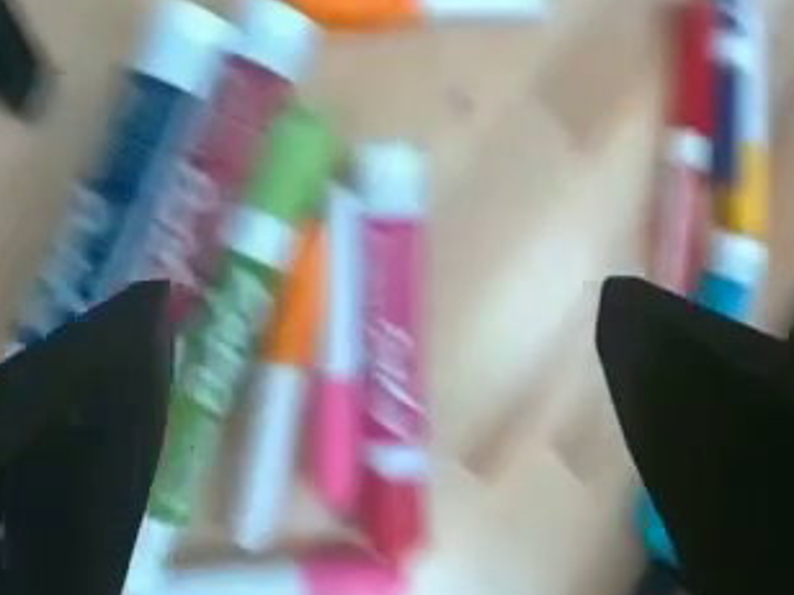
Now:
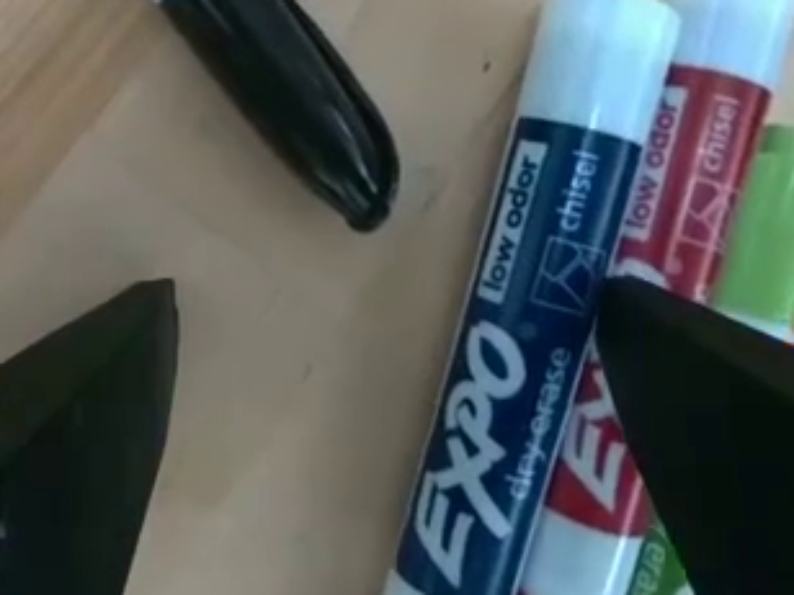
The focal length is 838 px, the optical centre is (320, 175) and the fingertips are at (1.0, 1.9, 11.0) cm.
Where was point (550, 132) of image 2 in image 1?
[140, 79]
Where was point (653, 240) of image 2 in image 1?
[212, 157]
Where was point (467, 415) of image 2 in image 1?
[67, 233]
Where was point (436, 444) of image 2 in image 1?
[42, 252]
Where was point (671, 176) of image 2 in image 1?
[229, 122]
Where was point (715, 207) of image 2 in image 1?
[246, 143]
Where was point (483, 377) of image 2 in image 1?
[79, 218]
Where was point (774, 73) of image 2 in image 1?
[294, 72]
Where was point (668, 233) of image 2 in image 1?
[216, 153]
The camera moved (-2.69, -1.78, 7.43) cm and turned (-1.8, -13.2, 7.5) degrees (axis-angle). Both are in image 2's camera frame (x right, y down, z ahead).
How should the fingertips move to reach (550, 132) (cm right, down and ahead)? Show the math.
Same point in image 1: (140, 79)
Lens distortion: small
With the camera's turn undone = (140, 79) rotated by (1.8, 13.2, -7.5) degrees = (323, 66)
Parallax in x = 323 − 550 = -227 px
Pixels from centre = 323 − 320 = 3 px
Depth = (focal length × move right − pixels from centre × move ahead) / parallax = (838 × (-2.69) − 3 × 7.43) / (-227) = (-2254.22 − 22.29) / (-227) = -2276.51 / (-227) = 10.0 cm
Right of the camera = (x − centre x) × depth / focal length = (550 − 320) × 10.0 / 838 = 2.7 cm
Down from the camera = (y − centre y) × depth / focal length = (132 − 175) × 10.0 / 838 = -0.5 cm
From the fingertips = (right, down, depth) − fingertips = (2.7, -0.5, 10.0) − (1.0, 1.9, 11.0) = (1.7, -2.4, -1.0) cm
Between the fingers? no
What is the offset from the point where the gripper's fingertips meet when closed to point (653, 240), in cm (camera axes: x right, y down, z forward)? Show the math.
Same point in image 1: (212, 157)
Lens distortion: small
With the camera's turn undone = (212, 157) rotated by (1.8, 13.2, -7.5) degrees = (402, 132)
Parallax in x = 402 − 653 = -251 px
Pixels from centre = 402 − 320 = 82 px
Depth = (focal length × move right − pixels from centre × move ahead) / parallax = (838 × (-2.69) − 82 × 7.43) / (-251) = (-2254.22 − 609.26) / (-251) = -2863.48 / (-251) = 11.4 cm
Right of the camera = (x − centre x) × depth / focal length = (653 − 320) × 11.4 / 838 = 4.5 cm
Down from the camera = (y − centre y) × depth / focal length = (240 − 175) × 11.4 / 838 = 0.9 cm
From the fingertips = (right, down, depth) − fingertips = (4.5, 0.9, 11.4) − (1.0, 1.9, 11.0) = (3.5, -1.0, 0.4) cm
Between the fingers? maybe
